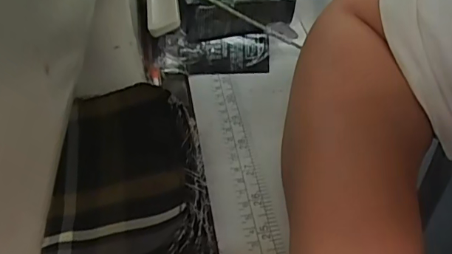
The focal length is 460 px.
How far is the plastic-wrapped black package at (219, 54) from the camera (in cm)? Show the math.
Edge pixels: (158, 50), (269, 56)
Real size ≈ 9.4 cm
Size in the image = √((269 - 158)² + (56 - 50)²) = 111 px
Depth = focal length · real size / size in the image = 460 · 9.4 / 111 = 39.0 cm
